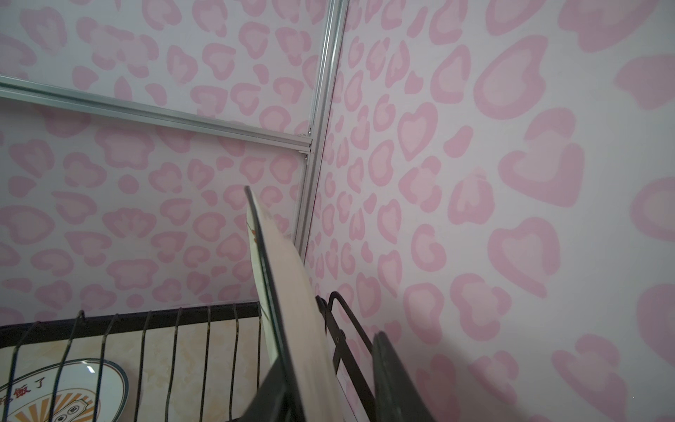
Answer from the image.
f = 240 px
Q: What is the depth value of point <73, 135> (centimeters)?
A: About 42.2 cm from the camera.
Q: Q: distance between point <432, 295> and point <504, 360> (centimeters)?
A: Straight line: 9.0 cm.
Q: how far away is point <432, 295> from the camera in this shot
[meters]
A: That's 0.302 m.
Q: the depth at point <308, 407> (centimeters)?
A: Approximately 6.7 cm.
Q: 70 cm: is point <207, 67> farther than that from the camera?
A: No.
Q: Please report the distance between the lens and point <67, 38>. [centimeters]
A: About 38.3 cm.
